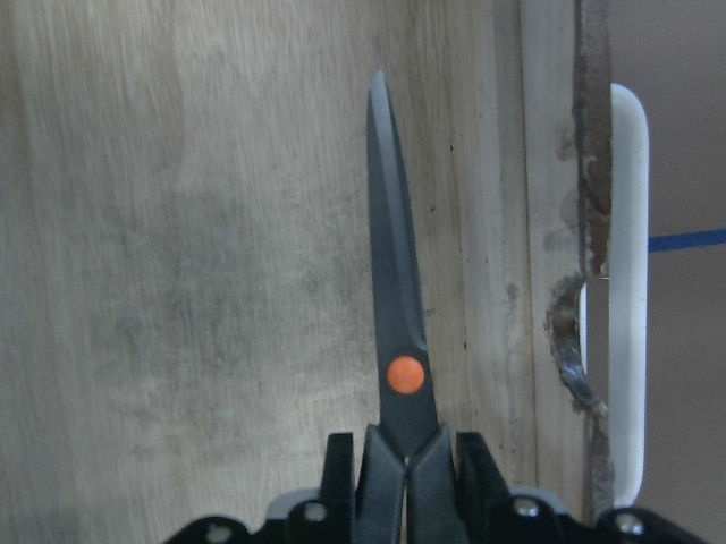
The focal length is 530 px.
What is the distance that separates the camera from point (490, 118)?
0.618ft

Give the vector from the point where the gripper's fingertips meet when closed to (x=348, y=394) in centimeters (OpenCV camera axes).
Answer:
(-1.9, -0.8, 5.5)

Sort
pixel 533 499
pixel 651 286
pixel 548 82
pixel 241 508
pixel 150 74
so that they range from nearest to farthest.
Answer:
pixel 533 499 < pixel 548 82 < pixel 150 74 < pixel 241 508 < pixel 651 286

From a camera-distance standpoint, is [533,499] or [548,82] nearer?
[533,499]

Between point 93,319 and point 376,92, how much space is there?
0.13m

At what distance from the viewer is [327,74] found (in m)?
0.20

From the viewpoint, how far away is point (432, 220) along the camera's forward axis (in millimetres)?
214

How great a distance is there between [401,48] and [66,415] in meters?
0.19

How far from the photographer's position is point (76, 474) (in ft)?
0.65

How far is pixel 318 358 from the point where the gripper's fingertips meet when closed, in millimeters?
63

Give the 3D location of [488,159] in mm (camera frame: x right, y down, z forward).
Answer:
(45, -42, 191)

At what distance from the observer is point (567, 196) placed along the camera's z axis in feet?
0.52

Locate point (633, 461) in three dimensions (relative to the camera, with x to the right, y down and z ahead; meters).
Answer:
(0.105, 0.073, 0.205)

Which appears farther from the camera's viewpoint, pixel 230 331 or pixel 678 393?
pixel 678 393

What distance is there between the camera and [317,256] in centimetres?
20.5

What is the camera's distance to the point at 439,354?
0.729ft

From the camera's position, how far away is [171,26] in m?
0.18

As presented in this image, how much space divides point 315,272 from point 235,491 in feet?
0.31

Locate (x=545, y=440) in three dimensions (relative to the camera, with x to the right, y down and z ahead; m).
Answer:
(0.064, 0.059, 0.187)

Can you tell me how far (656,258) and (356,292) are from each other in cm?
22.5

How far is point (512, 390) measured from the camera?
19.3cm

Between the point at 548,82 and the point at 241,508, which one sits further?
the point at 241,508

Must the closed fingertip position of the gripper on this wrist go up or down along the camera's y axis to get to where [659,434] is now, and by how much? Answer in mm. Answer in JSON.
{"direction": "down", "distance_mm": 50}

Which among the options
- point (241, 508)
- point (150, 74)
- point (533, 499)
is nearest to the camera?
point (533, 499)

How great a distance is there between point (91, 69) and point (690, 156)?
0.33 metres

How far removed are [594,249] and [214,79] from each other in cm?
14.0

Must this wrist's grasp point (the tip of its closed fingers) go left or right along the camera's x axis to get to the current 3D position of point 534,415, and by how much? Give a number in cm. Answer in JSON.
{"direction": "right", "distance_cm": 5.0}
